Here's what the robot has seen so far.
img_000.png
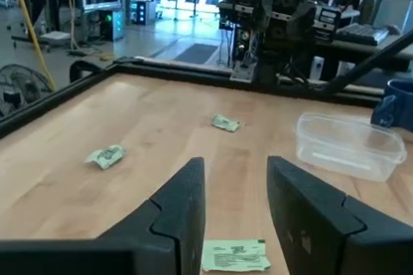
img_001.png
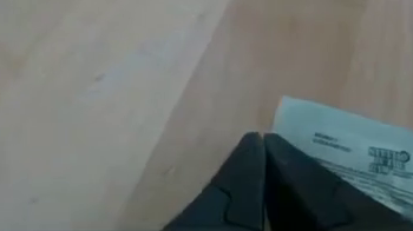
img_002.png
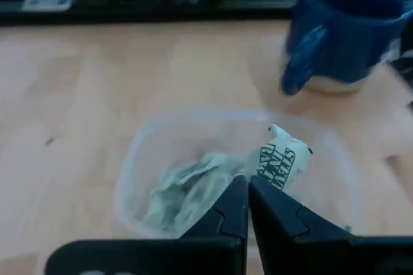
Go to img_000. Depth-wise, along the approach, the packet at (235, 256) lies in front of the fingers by 13.2 cm.
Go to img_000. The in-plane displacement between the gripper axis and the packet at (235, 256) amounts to 1.8 cm to the right and 16.9 cm down.
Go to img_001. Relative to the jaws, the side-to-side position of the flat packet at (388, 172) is 3.4 cm to the right.
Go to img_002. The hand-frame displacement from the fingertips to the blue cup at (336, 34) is 8.2 cm to the right, 6.8 cm up and 12.3 cm forward.
